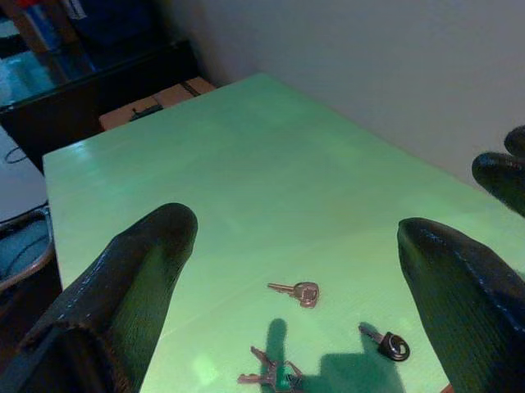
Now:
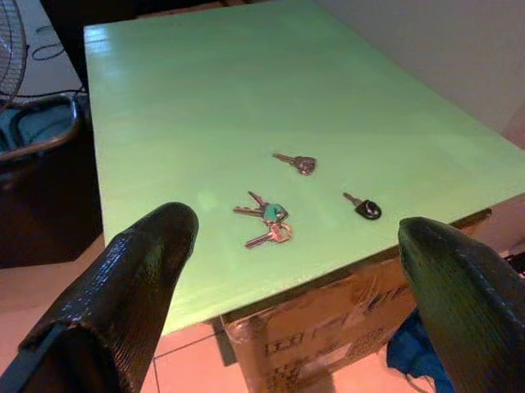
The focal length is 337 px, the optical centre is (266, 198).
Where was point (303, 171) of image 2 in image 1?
[307, 303]
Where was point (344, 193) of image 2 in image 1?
[359, 327]
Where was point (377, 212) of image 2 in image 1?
[405, 349]
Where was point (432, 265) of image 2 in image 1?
on the gripper
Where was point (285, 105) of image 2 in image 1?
[269, 213]
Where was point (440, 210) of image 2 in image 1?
hidden
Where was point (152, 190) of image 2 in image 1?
hidden
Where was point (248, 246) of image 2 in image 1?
out of view
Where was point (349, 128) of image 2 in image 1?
[345, 231]
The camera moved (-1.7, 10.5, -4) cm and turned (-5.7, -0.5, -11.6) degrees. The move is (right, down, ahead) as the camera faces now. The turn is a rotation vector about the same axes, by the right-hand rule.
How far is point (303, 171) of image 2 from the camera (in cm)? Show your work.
Same point in image 1: (307, 303)
Lens distortion: small
With the camera's turn undone = (307, 303) rotated by (5.7, 0.5, 11.6) degrees = (291, 274)
Shift in y = 274 − 171 = 103 px
Pixels from centre = 274 − 198 = 76 px
Depth = (focal length × move down − pixels from centre × move ahead) ÷ shift = (337 × 10.5 − 76 × (-4)) ÷ 103 = (3538.5 − (-304)) ÷ 103 = 3842.5 ÷ 103 = 37.3 cm
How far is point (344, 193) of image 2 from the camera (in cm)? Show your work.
Same point in image 1: (359, 327)
Lens distortion: small
With the camera's turn undone = (359, 327) rotated by (5.7, 0.5, 11.6) degrees = (335, 306)
Shift in y = 306 − 193 = 113 px
Pixels from centre = 306 − 198 = 108 px
Depth = (focal length × move down − pixels from centre × move ahead) ÷ shift = (337 × 10.5 − 108 × (-4)) ÷ 113 = (3538.5 − (-432)) ÷ 113 = 3970.5 ÷ 113 = 35.1 cm
